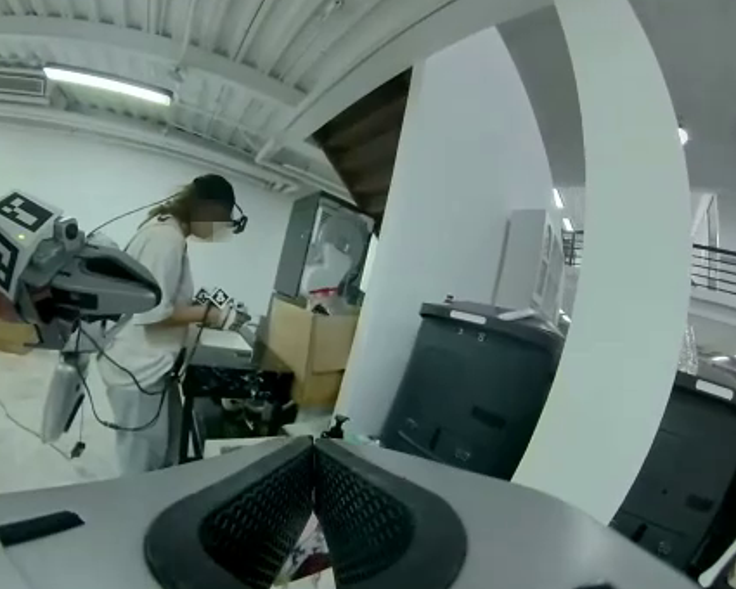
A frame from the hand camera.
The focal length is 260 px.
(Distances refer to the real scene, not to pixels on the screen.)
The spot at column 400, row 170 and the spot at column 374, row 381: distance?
3.4 ft

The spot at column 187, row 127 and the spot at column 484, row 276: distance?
11.8 ft

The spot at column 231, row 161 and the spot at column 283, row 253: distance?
5.5 ft

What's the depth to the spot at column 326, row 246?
6.4 ft

